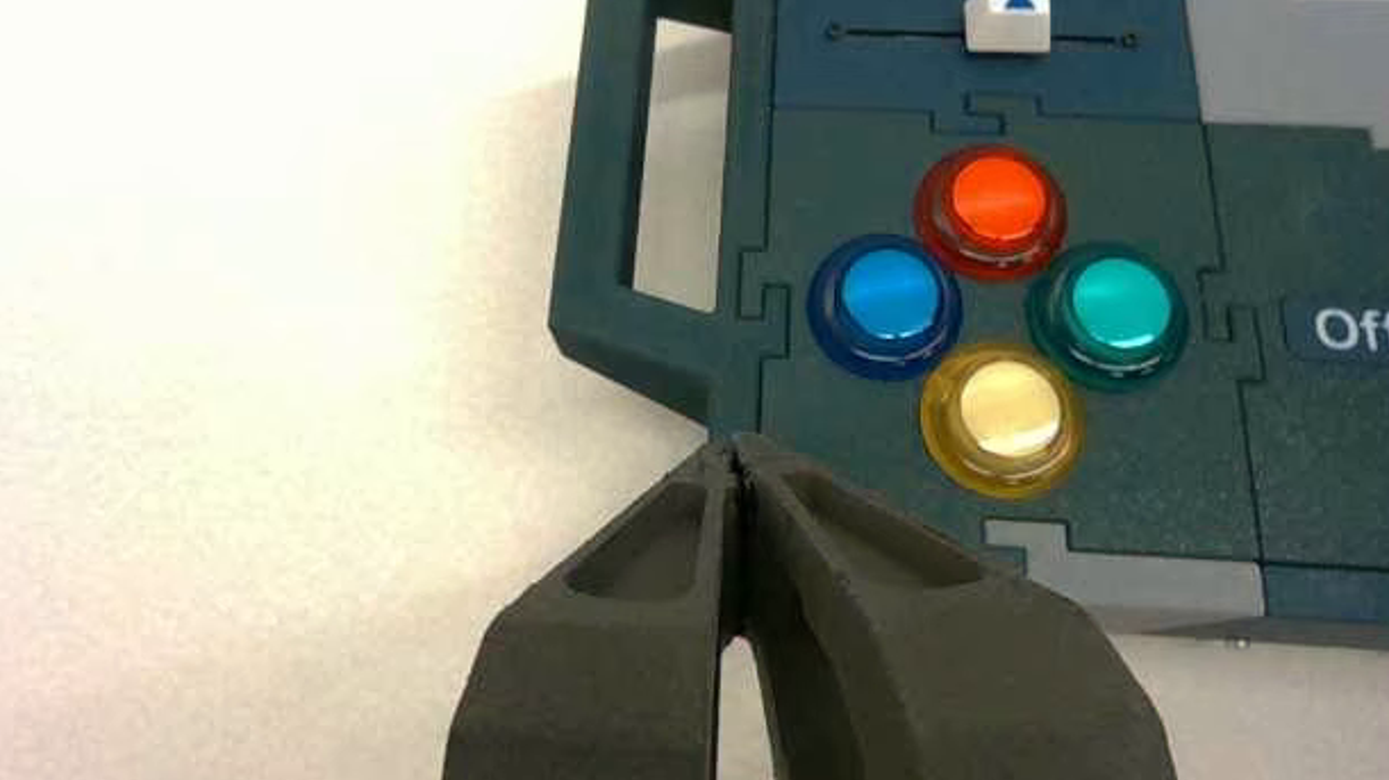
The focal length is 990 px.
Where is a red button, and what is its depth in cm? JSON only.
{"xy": [985, 194], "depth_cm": 21.2}
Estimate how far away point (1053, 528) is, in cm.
19.6
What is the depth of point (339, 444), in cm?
29.8
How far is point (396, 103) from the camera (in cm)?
33.9
